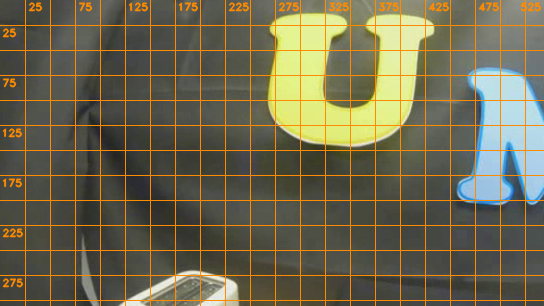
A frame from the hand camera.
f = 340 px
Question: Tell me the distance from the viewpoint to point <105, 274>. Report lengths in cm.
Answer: 84 cm

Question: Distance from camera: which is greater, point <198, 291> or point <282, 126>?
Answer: Point <282, 126>

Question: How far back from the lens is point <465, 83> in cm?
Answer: 60 cm

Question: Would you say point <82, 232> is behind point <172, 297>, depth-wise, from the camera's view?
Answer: Yes

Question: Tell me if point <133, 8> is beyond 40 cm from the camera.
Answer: Yes

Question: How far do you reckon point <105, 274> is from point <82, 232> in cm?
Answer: 15 cm

